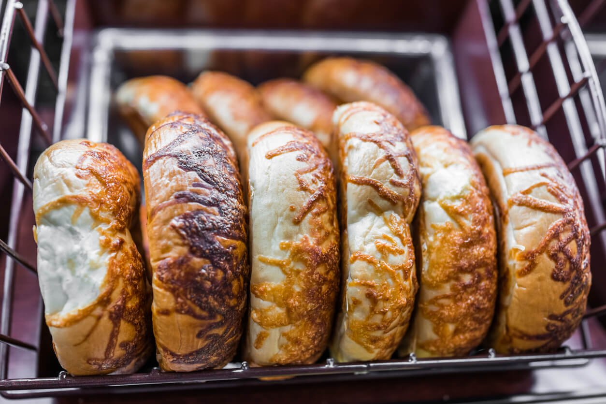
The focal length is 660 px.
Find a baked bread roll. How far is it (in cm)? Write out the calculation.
Position in the image: (194, 243)
Opposite edges: (188, 114), (201, 367)
Span in the image = sqrt((201 - 188)**2 + (367 - 114)**2) = 253 px
True span ~ 11.0 cm
Distance = focal length * true span / span in the image = 660 * 11.0 / 253 = 28.7 cm
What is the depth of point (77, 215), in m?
0.282
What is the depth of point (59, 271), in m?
0.280
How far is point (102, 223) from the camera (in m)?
0.288
